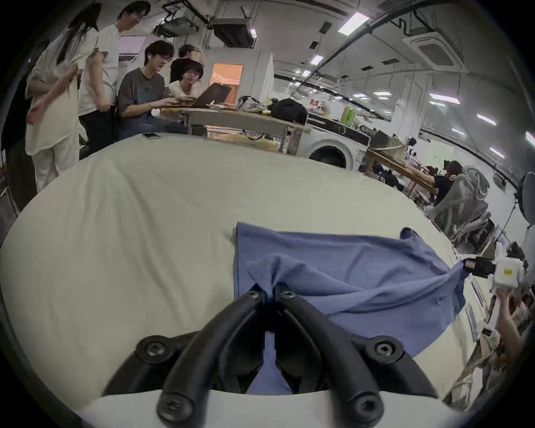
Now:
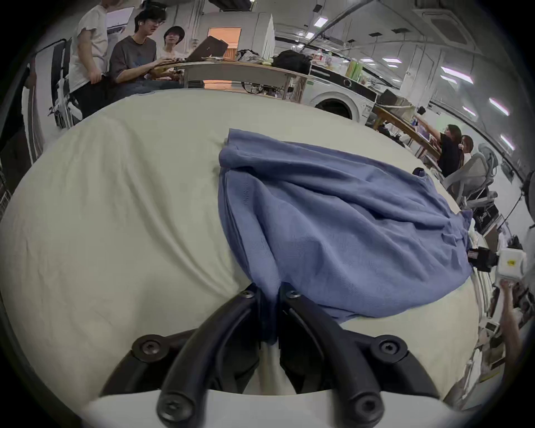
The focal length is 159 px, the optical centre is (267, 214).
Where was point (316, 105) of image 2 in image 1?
[312, 154]
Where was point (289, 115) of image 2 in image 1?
[287, 183]
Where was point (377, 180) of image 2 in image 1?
[364, 258]
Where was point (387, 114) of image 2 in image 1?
[379, 157]
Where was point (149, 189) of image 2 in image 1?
[176, 291]
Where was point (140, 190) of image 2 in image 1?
[168, 291]
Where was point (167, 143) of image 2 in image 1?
[180, 233]
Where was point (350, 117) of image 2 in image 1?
[344, 164]
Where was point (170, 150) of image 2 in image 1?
[185, 244]
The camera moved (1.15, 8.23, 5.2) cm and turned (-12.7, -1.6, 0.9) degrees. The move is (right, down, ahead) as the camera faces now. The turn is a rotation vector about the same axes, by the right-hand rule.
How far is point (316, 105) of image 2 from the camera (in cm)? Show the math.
In image 1: (312, 154)
Lens distortion: too large to triangulate
Depth by eye ≈ 99.0 cm
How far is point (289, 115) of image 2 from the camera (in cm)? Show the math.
In image 1: (287, 183)
Lens distortion: too large to triangulate
Depth by eye ≈ 40.2 cm
